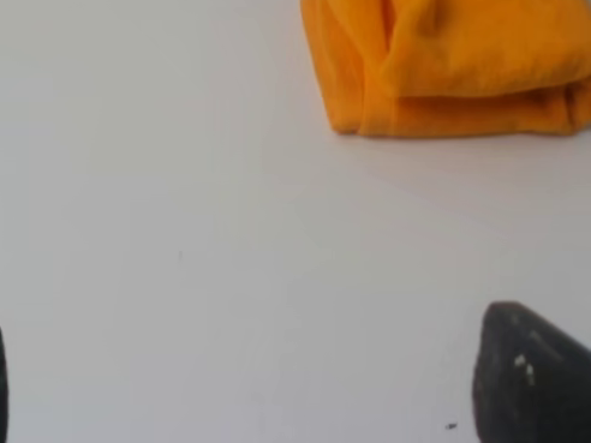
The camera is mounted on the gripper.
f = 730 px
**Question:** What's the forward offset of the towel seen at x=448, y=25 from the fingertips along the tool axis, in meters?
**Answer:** 0.362 meters in the pointing direction.

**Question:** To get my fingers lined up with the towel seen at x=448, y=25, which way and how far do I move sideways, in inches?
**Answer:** 5.9 inches right, more or less.

